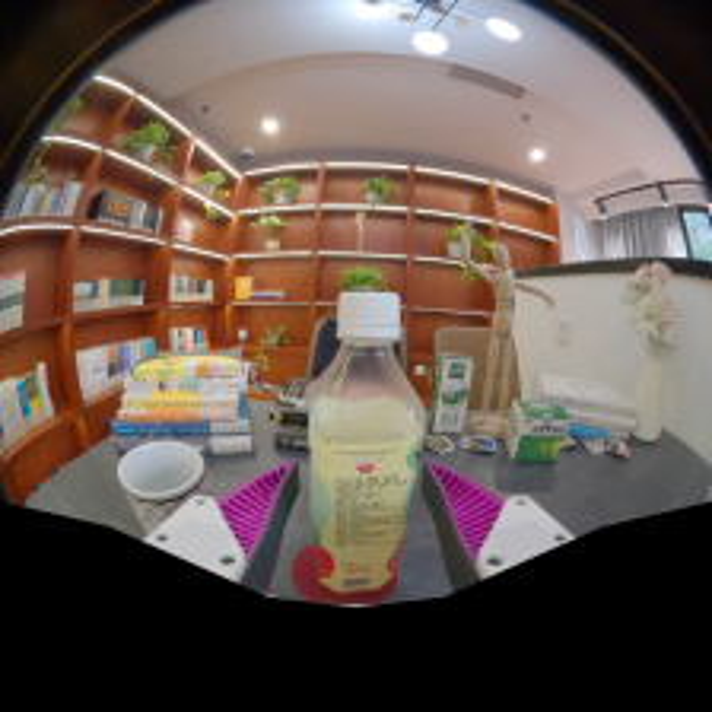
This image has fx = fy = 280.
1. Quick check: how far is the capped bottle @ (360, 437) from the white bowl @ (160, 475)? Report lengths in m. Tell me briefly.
Roughly 0.20 metres in a straight line.
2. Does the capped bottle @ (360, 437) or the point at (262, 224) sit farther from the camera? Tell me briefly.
Looks like the point at (262, 224).
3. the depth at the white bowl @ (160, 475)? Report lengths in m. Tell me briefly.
Approximately 0.18 metres.
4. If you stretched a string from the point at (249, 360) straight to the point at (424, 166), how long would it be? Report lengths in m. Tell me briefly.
Somewhere around 2.52 metres.
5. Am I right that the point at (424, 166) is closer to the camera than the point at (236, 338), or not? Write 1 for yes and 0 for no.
1
